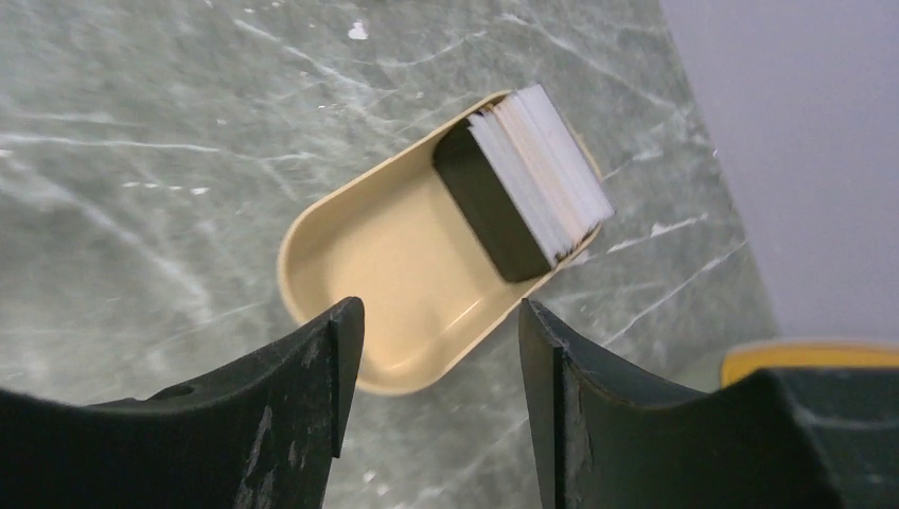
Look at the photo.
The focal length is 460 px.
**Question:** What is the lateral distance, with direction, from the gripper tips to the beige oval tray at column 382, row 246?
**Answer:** Left by 0.038 m.

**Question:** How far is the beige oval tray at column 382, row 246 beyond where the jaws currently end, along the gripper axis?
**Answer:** Roughly 0.091 m.

